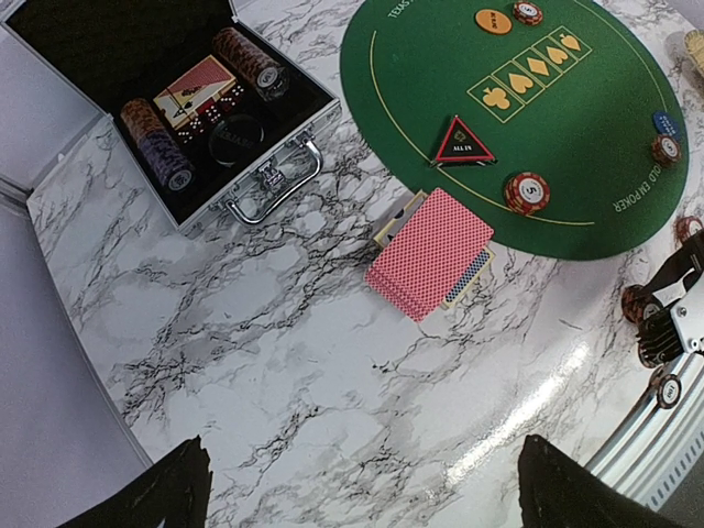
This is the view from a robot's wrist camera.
**what sideways move puts the gripper in line with the triangular marker?**
103 millimetres to the right

**In the gripper's own coordinates, how far up or down is the triangular marker from its approach axis?**
55 millimetres up

**What is the forward (approach-axis) distance from the jaw tips to the triangular marker?**
Roughly 305 millimetres

